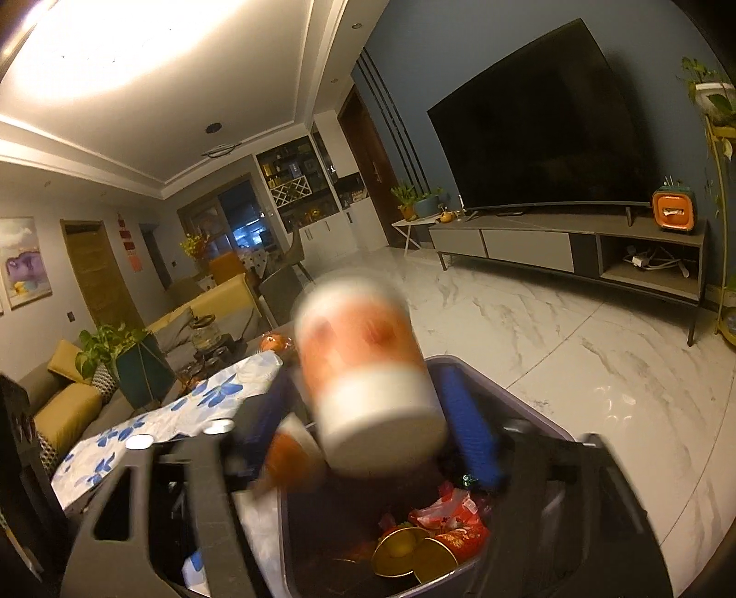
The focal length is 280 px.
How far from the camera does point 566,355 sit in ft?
2.770

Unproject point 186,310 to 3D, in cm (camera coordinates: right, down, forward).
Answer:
(-136.5, 5.7, 182.9)

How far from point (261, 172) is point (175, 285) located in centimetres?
260.7

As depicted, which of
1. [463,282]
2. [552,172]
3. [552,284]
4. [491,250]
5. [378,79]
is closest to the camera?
[552,172]

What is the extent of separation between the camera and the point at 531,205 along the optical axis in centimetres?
135.8

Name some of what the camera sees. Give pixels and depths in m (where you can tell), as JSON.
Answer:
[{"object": "marble floor", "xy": [575, 345], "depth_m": 0.858}, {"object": "sofa", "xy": [69, 405]}, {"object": "bin", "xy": [399, 494]}]

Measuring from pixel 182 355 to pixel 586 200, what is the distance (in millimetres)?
2324

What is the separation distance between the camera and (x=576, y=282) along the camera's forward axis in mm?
1210

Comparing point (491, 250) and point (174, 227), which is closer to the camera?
point (491, 250)

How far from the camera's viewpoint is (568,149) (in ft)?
3.022

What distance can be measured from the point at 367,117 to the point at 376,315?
360.5 centimetres

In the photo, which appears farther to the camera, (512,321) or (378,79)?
(378,79)

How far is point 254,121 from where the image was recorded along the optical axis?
3.205m

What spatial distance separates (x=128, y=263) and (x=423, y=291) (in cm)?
360.6

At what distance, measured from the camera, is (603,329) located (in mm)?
838

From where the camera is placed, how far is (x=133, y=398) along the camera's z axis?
1.680ft

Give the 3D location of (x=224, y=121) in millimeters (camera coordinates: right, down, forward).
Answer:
(-1840, -2319, 2765)

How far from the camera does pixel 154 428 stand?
387 millimetres
